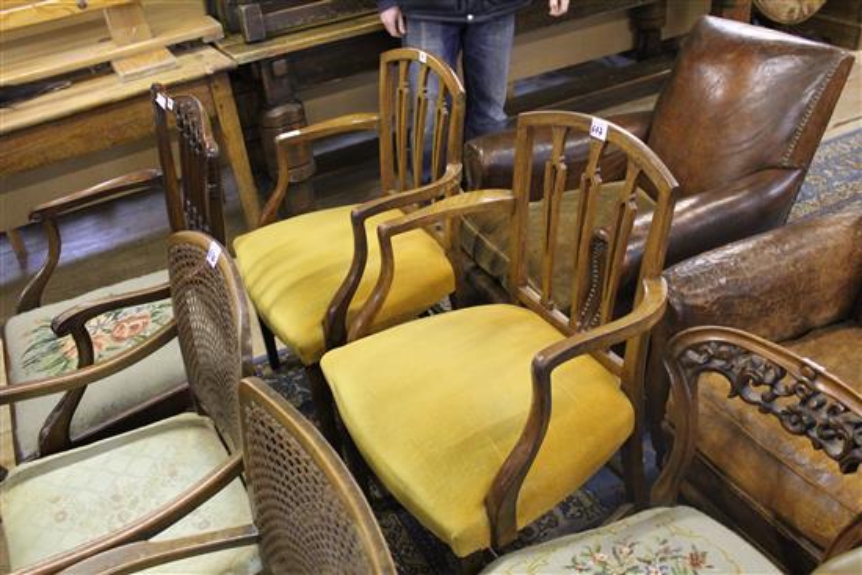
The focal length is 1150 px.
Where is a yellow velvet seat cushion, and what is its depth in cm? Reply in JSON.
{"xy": [472, 415], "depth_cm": 190.8}
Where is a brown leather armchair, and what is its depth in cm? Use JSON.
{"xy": [701, 140], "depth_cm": 247.5}
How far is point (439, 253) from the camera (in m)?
2.39
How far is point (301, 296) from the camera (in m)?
2.29
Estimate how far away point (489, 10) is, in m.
2.89
